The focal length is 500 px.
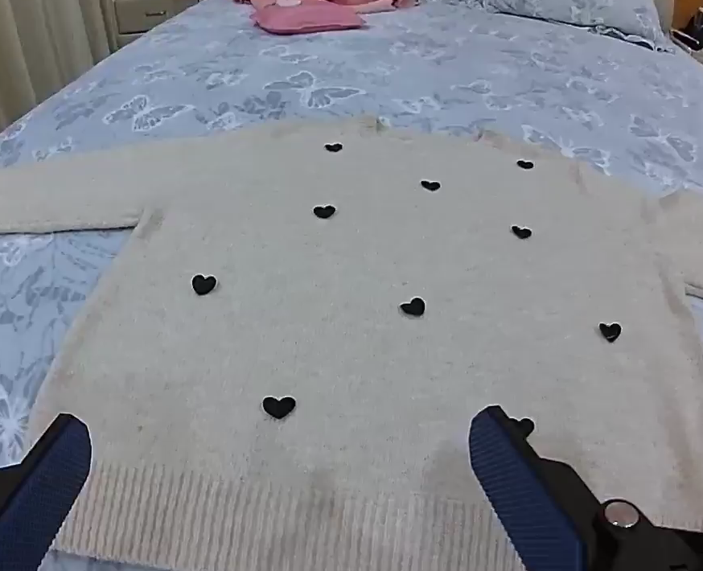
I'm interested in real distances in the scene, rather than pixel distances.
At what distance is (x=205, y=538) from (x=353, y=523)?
0.078m

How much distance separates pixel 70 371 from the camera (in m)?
0.290

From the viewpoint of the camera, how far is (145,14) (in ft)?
5.388

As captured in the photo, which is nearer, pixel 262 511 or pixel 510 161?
pixel 262 511

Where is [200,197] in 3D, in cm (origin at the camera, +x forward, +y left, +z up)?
(44.7, 14.1, 8.4)

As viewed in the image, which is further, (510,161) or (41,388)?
(510,161)

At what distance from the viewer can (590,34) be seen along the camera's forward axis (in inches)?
46.74

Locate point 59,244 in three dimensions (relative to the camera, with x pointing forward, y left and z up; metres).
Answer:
(0.399, 0.267, 0.037)

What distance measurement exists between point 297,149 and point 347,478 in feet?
1.217

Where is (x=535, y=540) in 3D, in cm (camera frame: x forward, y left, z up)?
(8.4, -3.8, -5.0)

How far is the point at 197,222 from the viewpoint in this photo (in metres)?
0.415

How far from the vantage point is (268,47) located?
0.853 meters

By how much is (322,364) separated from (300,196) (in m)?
0.195

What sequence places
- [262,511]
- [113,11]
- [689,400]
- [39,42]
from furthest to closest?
[113,11], [39,42], [689,400], [262,511]

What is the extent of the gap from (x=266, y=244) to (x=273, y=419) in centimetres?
16.4

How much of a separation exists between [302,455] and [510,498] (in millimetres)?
185

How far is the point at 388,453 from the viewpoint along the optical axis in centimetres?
27.0

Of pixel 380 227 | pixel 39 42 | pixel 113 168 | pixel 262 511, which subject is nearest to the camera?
pixel 262 511

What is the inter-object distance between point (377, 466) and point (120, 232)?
311 millimetres

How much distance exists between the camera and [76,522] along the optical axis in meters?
0.220

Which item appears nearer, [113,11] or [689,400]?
[689,400]

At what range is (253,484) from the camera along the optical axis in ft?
0.834

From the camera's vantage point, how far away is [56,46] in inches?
53.24
